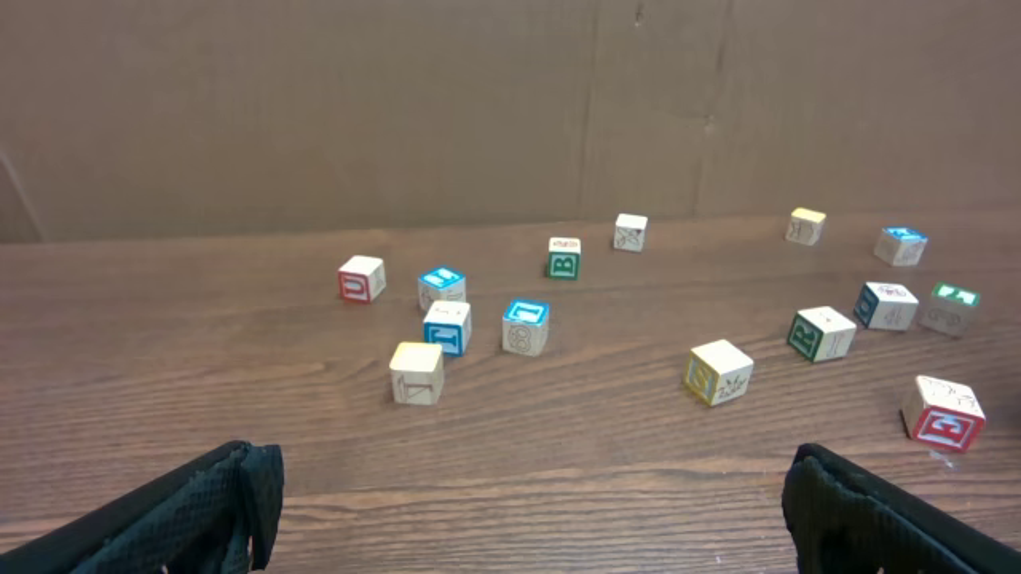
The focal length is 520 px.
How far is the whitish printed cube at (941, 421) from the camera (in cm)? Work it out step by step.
True size ≈ 4.0 cm
Endpoints: (936, 445), (950, 383)
Apparent size = √((950 − 936)² + (445 − 383)²) = 64 px
Distance from the camera = focal length × true size ÷ apparent size = 520 × 4.0 ÷ 64 = 32.5 cm
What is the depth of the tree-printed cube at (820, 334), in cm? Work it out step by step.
True size ≈ 4.3 cm
Endpoints: (811, 358), (831, 308)
Apparent size = √((831 − 811)² + (358 − 308)²) = 54 px
Distance from the camera = focal length × true size ÷ apparent size = 520 × 4.3 ÷ 54 = 41.4 cm
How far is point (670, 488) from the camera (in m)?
0.294
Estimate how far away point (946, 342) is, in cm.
42.0
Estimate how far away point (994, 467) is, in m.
0.307
